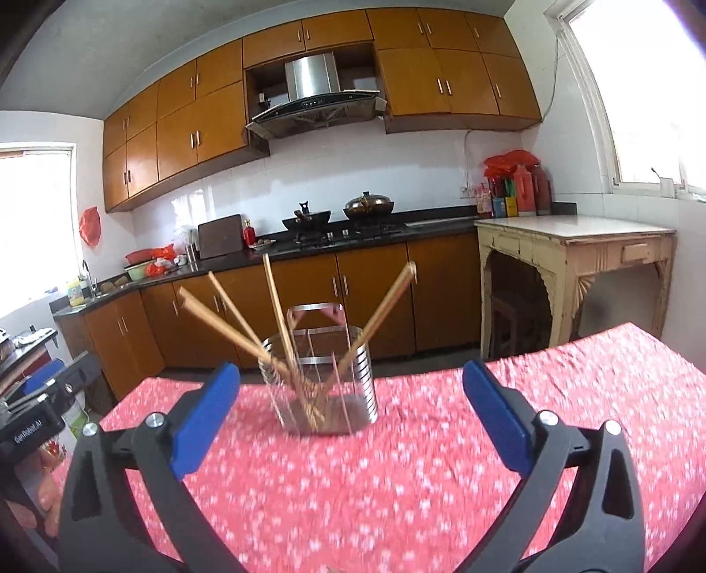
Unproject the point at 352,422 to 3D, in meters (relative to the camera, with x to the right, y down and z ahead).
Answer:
(0.001, 0.180, 0.331)

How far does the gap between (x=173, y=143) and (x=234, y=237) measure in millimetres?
887

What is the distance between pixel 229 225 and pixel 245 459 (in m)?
1.878

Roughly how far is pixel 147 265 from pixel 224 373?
2.290 metres

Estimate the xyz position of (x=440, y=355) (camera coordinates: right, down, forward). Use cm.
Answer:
(52.3, 40.3, 151.9)

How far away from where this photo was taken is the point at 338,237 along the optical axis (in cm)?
151.8

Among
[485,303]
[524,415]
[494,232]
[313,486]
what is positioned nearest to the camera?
[524,415]

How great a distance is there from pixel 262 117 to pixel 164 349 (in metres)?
1.735

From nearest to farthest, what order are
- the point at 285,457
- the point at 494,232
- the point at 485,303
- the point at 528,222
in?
the point at 285,457 < the point at 528,222 < the point at 494,232 < the point at 485,303

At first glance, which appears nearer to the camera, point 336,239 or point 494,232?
point 494,232

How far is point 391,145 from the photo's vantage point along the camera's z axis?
170.1 centimetres

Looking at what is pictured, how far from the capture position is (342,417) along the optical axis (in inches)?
12.92

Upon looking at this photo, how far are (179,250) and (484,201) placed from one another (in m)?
2.369

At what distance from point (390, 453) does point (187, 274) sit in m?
1.606

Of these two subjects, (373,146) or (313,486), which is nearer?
(313,486)

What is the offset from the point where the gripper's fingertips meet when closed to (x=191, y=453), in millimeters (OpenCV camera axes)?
(-51, 15, -68)

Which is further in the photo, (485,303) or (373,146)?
(373,146)

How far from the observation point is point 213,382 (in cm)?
8.8

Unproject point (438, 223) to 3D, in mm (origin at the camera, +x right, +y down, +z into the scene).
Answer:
(535, -398, 1585)

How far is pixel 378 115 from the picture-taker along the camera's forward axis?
160.8 cm

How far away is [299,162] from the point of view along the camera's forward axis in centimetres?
176.6

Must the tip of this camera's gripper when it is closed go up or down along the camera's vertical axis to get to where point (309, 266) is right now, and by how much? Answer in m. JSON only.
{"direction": "up", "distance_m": 0.145}

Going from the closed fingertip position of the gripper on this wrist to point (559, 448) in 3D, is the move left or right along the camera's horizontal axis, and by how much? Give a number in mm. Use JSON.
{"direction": "right", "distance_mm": 57}

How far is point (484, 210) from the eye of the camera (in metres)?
1.682

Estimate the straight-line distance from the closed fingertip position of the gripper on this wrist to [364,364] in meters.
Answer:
0.197

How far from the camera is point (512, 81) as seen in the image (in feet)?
3.852

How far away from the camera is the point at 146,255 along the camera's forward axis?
176.1 centimetres
